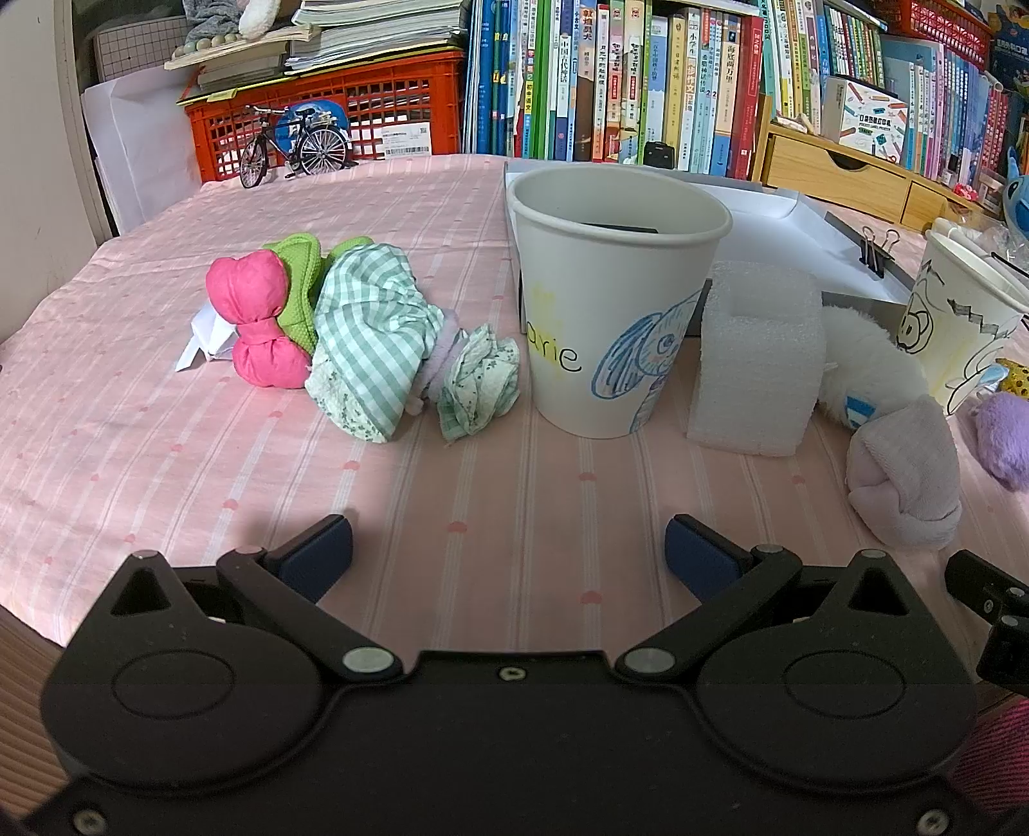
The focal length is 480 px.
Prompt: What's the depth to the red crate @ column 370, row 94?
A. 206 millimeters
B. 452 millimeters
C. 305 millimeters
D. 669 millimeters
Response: B

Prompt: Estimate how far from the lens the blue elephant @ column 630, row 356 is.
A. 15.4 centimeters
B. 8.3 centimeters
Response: A

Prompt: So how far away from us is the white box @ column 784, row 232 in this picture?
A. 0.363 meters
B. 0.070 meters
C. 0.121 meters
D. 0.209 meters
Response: A

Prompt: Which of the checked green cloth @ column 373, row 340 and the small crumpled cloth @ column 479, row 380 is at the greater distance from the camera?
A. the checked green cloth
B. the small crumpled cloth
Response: B

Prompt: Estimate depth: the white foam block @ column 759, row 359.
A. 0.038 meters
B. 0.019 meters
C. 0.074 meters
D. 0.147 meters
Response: D

